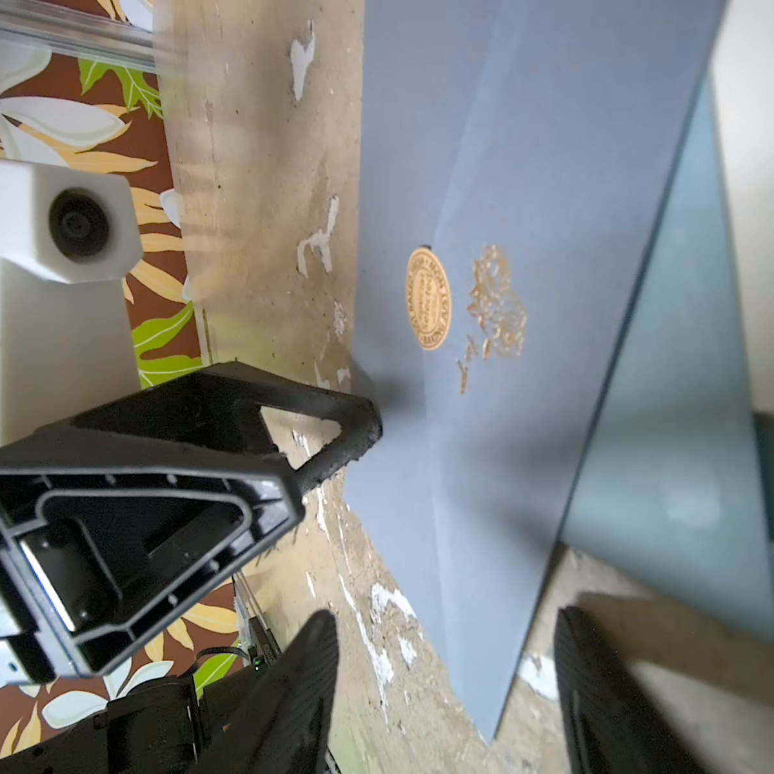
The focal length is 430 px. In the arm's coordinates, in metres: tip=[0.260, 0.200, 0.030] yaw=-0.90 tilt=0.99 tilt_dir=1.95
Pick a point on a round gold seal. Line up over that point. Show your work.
Round gold seal: pixel (427, 275)
Spot straight below the gripper: (523, 592)
Error right in the image ≈ -0.040 m
Error up in the image ≈ 0.072 m
Image right, in the arm's axes = (cos(yaw), sin(yaw)) = (cos(-0.90), sin(-0.90)) = (0.622, -0.783)
Image up, in the arm's axes = (-sin(yaw), cos(yaw)) = (0.783, 0.622)
Move = error right × image right + error up × image up = -0.040 × (0.622, -0.783) + 0.072 × (0.783, 0.622) = (0.031, 0.076) m
Target = tip + move = (0.260, 0.200) + (0.031, 0.076) = (0.291, 0.276) m
Length of the move = √(0.031² + 0.076²) = 0.082 m
Lined up already (within 0.02 m)? 0.082 ≥ 0.02, so no
